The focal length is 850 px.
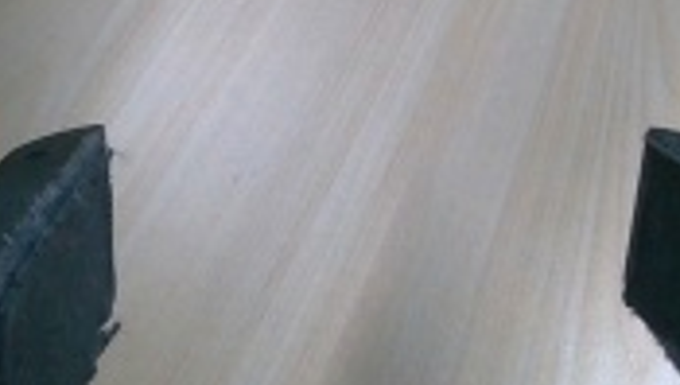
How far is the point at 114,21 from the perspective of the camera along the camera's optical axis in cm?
24.4

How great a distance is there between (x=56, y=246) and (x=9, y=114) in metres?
0.157

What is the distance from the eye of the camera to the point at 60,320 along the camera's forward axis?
0.083m

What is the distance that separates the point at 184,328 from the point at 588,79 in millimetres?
131

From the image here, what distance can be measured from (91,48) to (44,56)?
0.043ft

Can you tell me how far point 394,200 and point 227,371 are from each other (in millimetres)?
60

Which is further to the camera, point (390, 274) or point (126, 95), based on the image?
point (126, 95)

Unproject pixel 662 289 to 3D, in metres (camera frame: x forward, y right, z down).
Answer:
(0.103, 0.038, 0.011)

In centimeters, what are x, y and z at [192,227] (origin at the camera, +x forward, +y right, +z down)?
(20.6, -3.6, 0.8)

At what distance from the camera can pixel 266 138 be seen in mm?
222

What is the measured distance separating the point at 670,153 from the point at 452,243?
4.29 inches

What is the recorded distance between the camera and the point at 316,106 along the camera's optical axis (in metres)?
0.229

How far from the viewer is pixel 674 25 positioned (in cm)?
25.2

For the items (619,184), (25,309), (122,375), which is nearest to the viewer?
(25,309)

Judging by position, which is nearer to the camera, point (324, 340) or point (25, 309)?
point (25, 309)

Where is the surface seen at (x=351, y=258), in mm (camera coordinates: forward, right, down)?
(203, 2, 15)

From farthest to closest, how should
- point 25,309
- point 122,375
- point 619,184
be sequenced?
1. point 619,184
2. point 122,375
3. point 25,309

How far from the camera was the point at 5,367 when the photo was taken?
71mm

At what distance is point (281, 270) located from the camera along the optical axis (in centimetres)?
20.0

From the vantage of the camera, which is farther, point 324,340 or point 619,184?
point 619,184

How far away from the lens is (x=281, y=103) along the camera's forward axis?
230mm

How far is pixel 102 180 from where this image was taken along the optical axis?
99 millimetres

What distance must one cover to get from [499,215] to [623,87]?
0.059 metres
